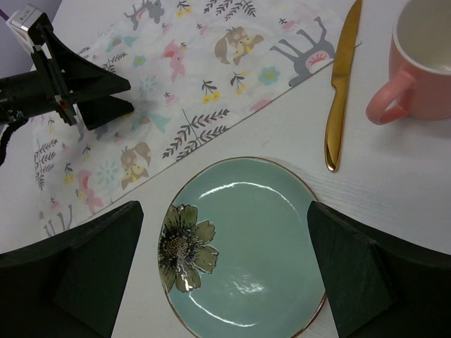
(1) If objects in the photo were listed from top to bottom, which of the gold utensil handle @ column 335, row 120 or the gold knife @ column 347, row 44 would come later?
Solution: the gold utensil handle
(2) From the camera's view, is the claim 'the gold utensil handle @ column 335, row 120 is not left of the pink mug @ column 418, row 86' mistaken?
Solution: yes
(3) If the frame were rotated by one half-turn, where would the gold utensil handle @ column 335, row 120 sit relative to the pink mug @ column 418, row 86, right or left?
Solution: right
(4) Imagine walking toward the camera from a point far beyond both objects along its line of sight. Which would you reach first, the gold utensil handle @ column 335, row 120 or the pink mug @ column 418, row 86?
Solution: the gold utensil handle
(5) Someone ordered these by distance from the lens, farthest first: the pink mug @ column 418, row 86, then the gold utensil handle @ column 335, row 120. Is that wrong or correct?
Solution: wrong
